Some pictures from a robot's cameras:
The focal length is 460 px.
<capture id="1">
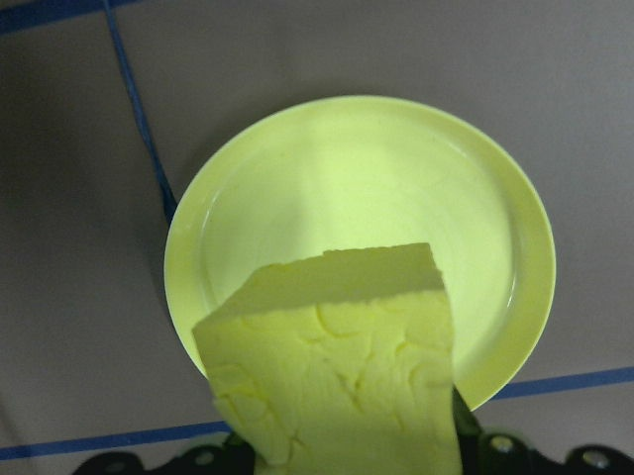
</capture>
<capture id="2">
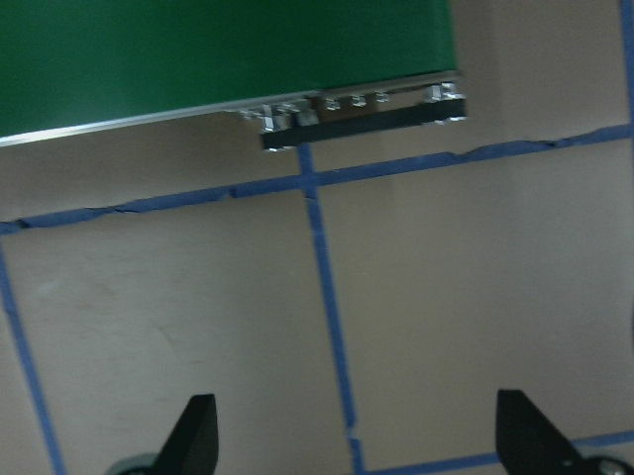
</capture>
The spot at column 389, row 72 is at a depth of 26.0 centimeters.
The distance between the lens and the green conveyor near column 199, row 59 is 25.9 centimeters.
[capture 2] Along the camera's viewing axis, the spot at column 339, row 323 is 35.6 centimeters out.
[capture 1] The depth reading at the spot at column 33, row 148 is 23.2 centimeters.
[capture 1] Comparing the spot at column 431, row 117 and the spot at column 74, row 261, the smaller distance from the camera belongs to the spot at column 431, row 117.
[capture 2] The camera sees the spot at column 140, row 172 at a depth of 33.8 centimeters.
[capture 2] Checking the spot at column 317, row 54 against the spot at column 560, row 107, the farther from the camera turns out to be the spot at column 560, row 107.
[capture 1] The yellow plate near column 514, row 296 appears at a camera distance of 25.3 centimeters.
